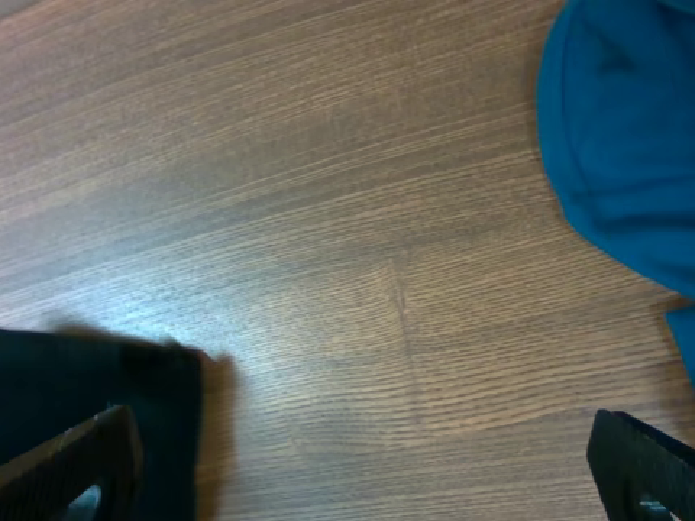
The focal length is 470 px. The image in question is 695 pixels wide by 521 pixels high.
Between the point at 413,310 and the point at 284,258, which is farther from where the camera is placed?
the point at 284,258

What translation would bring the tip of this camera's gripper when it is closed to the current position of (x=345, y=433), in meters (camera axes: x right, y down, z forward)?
(-0.006, 0.063, 0.169)

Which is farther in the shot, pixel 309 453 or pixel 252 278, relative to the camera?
pixel 252 278

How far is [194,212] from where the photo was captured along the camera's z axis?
1.034ft

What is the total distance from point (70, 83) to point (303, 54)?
190 mm

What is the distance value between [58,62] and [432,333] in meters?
0.35

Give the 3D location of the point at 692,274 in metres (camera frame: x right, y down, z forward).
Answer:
(0.164, 0.007, 0.211)

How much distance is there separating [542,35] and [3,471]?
11.73 inches

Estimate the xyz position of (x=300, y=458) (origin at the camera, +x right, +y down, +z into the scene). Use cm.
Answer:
(-2.6, 11.3, 27.0)

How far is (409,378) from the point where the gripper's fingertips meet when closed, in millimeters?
168

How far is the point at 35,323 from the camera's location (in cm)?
34.1

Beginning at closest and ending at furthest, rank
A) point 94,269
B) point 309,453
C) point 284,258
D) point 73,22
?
1. point 309,453
2. point 284,258
3. point 94,269
4. point 73,22

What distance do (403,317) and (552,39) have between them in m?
0.17

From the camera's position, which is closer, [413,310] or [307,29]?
[413,310]

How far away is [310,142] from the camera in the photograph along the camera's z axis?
297 mm

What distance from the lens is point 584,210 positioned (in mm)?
233

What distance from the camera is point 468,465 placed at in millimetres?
242

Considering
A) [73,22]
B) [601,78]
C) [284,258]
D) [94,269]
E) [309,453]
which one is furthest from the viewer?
[73,22]

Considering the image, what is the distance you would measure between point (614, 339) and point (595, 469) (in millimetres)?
161

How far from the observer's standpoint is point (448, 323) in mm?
255

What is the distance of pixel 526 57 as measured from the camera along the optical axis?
263mm

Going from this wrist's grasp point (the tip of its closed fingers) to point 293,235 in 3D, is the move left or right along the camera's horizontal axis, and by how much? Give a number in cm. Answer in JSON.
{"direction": "left", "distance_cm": 3.8}

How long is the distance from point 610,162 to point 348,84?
0.16 metres

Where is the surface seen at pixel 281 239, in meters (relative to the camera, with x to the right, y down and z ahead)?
(-0.040, -0.013, 0.293)

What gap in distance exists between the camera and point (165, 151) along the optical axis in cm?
32.9

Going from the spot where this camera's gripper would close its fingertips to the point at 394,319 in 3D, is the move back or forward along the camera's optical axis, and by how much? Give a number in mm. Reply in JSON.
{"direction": "forward", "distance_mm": 170}

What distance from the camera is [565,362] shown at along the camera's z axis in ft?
0.77
